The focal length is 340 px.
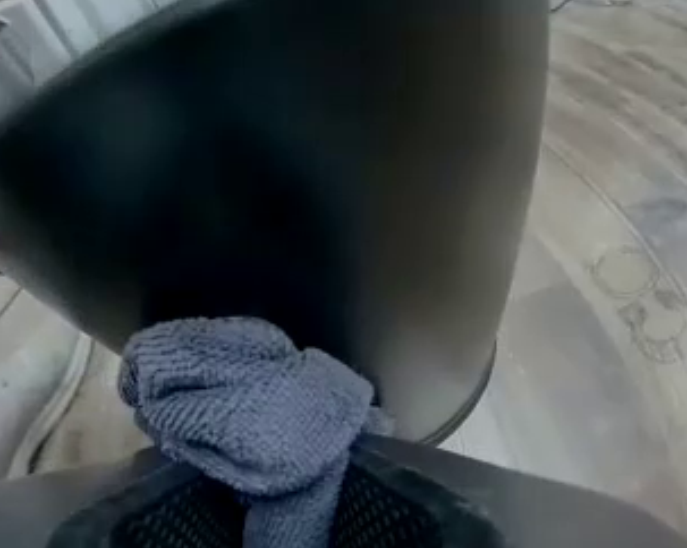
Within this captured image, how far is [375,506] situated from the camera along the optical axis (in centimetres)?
7.3

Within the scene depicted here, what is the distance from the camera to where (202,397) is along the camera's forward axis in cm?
7.4

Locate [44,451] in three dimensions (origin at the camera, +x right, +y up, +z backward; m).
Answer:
(-0.308, -0.197, -0.257)

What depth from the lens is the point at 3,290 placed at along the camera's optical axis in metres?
0.387

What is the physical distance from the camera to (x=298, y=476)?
2.84 inches

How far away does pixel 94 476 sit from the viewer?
0.059 m

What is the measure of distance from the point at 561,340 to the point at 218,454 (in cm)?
25.2

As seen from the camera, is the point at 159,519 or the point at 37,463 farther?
the point at 37,463

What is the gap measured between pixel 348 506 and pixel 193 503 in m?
0.039

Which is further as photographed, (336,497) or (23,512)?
(336,497)

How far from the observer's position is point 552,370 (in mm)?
227

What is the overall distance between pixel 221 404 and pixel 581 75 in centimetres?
63.8

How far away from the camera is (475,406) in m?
0.223

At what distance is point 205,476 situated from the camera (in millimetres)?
72

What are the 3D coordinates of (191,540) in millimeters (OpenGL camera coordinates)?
(-34, -66, -66)

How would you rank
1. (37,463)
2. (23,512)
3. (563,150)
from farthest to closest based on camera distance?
(563,150) → (37,463) → (23,512)

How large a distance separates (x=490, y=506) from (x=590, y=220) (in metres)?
0.321

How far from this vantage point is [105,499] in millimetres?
50

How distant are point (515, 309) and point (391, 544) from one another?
0.232m

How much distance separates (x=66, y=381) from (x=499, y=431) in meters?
0.408

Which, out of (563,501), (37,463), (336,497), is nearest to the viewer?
(563,501)

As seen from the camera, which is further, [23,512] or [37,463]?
[37,463]

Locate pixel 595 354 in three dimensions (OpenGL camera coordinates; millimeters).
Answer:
(183, -58, -225)
